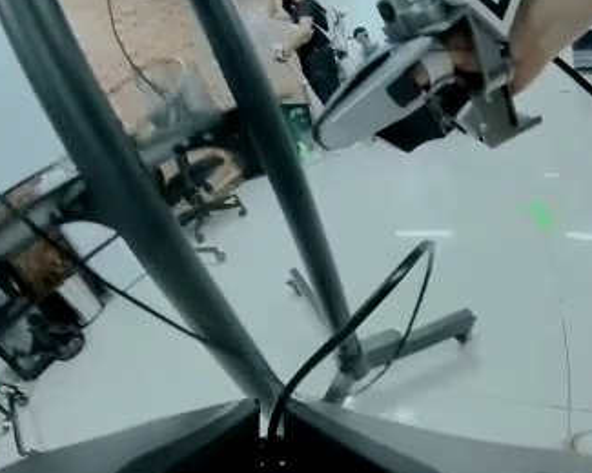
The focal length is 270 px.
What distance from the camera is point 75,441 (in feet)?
2.00

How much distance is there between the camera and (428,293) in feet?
2.57

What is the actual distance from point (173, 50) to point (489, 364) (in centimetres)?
308.0

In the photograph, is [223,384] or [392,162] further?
[392,162]

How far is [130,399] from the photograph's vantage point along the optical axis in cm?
73.8

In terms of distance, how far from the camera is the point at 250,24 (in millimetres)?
3111

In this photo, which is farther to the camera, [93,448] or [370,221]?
[370,221]

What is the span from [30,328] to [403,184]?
7.353ft

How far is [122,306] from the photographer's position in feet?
4.55

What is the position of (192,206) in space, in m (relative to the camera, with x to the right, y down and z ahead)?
(-0.782, -0.239, 1.992)

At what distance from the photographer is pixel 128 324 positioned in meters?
1.18

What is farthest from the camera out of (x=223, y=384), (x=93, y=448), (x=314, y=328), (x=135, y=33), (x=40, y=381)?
(x=135, y=33)

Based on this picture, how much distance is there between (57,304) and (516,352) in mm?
2099

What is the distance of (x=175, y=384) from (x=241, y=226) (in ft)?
3.89

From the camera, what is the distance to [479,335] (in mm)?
596

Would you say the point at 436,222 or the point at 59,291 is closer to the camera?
the point at 436,222

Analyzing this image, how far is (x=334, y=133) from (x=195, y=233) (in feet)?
5.93

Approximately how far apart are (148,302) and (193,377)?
0.73m

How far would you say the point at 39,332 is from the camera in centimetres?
98.9

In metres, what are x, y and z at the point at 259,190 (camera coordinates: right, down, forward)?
(-0.322, -0.420, 2.437)

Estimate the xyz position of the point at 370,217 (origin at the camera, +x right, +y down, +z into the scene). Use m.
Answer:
(0.359, -0.095, 1.316)

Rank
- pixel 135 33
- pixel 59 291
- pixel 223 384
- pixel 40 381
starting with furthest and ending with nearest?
1. pixel 135 33
2. pixel 59 291
3. pixel 40 381
4. pixel 223 384

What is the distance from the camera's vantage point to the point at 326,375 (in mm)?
692
